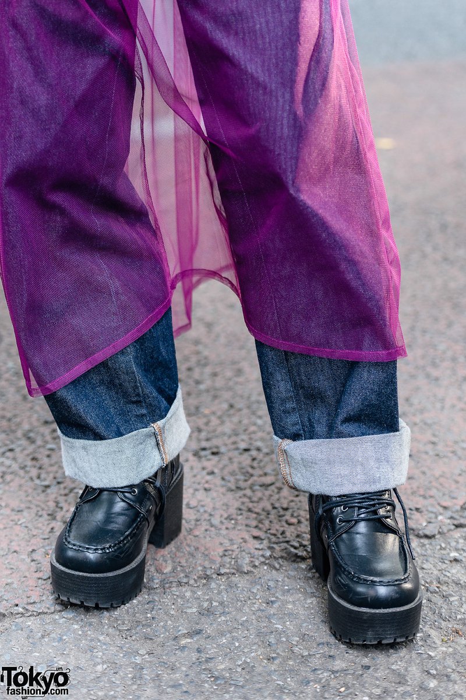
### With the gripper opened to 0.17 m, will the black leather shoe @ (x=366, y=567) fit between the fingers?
yep

